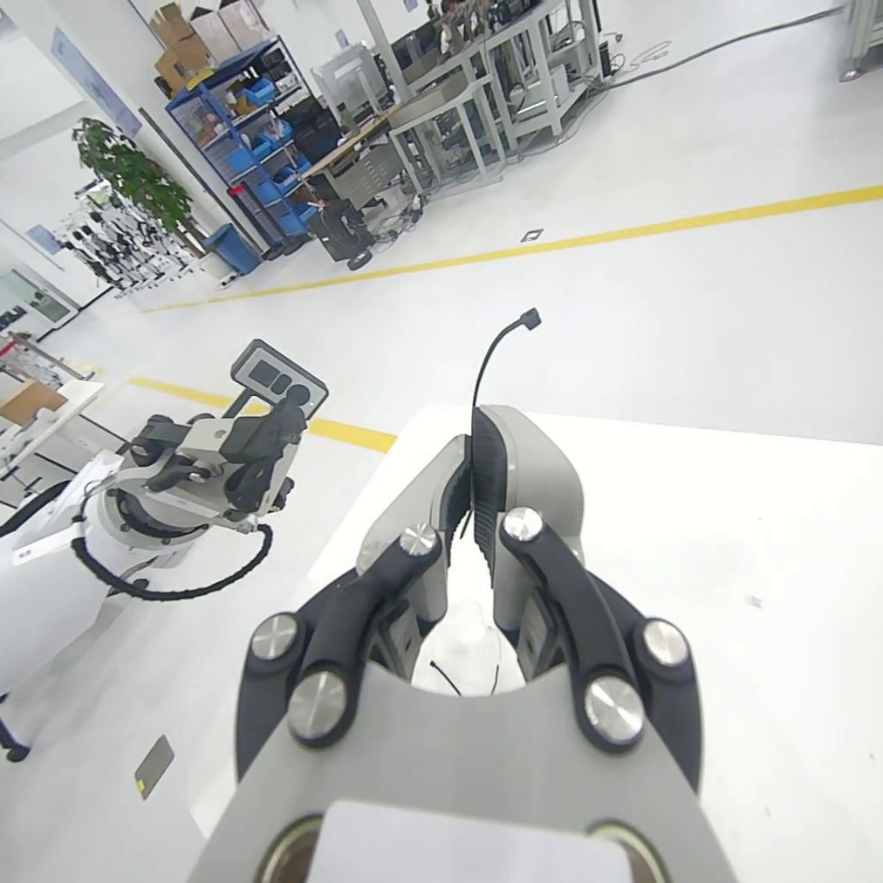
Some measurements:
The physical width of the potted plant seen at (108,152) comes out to 0.51 m.
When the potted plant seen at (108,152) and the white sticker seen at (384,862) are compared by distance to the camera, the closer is the white sticker.
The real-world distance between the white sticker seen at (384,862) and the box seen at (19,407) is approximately 3.03 m.
